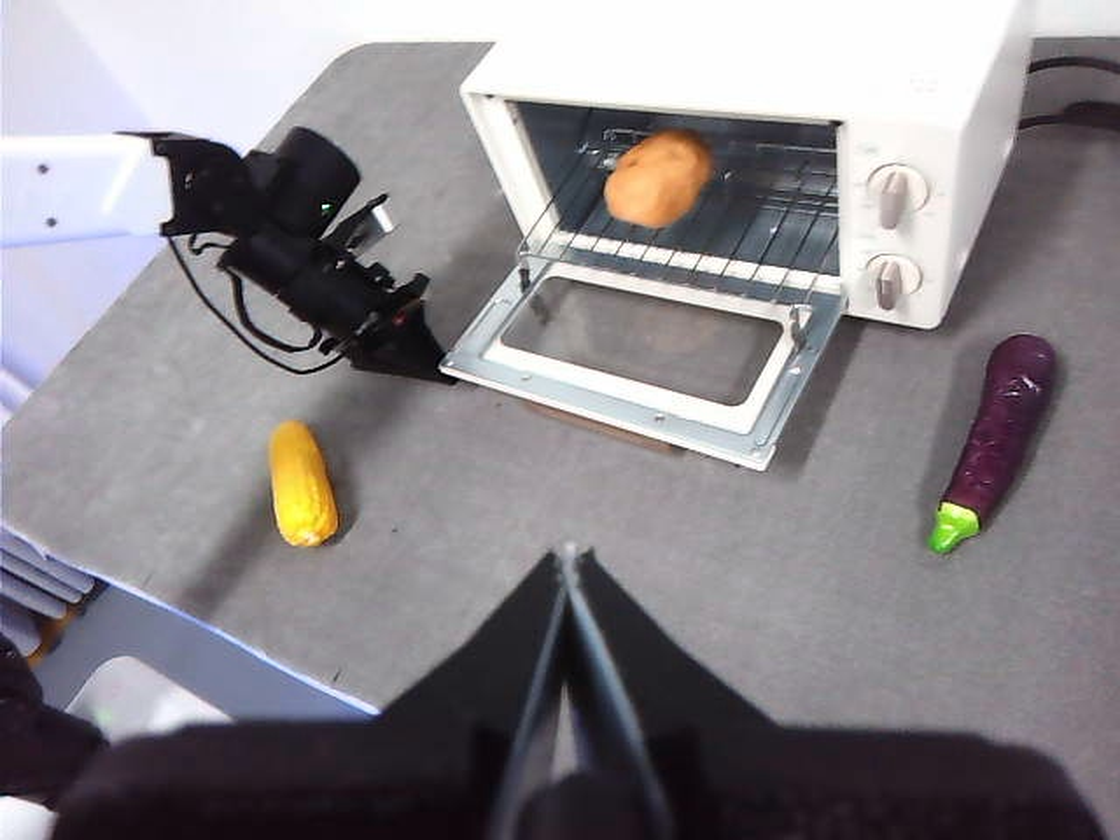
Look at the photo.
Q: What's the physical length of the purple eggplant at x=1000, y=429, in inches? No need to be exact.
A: 6
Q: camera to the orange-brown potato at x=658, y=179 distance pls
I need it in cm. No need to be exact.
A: 59
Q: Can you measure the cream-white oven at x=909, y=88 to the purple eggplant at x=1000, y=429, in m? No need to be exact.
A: 0.22
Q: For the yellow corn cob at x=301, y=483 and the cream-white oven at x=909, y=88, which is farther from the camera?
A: yellow corn cob
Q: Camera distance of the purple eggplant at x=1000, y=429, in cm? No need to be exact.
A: 51
